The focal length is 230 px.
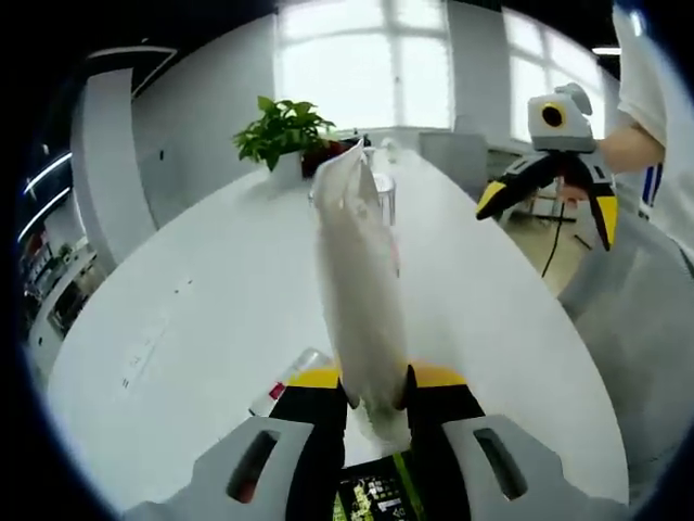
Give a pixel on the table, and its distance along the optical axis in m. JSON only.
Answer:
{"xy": [195, 315], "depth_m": 0.259}

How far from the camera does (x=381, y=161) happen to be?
108.7 centimetres

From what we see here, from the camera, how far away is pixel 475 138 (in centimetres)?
115.0

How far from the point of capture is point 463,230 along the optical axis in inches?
16.19

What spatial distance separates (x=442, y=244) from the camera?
1.224ft

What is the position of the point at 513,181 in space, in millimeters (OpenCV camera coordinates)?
(146, -87, 189)

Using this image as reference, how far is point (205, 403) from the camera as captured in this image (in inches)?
6.15

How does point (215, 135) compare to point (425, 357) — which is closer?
point (425, 357)

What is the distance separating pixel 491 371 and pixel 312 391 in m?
0.179

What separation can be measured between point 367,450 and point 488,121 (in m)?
2.442

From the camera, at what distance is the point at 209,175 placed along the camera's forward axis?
192.3cm

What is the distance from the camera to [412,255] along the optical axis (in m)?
0.351

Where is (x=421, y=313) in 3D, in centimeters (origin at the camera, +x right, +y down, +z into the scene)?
(5.8, 5.2, 25.4)

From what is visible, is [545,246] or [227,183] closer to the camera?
[545,246]

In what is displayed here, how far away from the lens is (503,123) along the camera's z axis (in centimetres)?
164.6

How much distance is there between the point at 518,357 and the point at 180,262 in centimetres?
63.1

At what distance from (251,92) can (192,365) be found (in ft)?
7.979

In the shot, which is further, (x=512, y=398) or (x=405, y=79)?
(x=405, y=79)
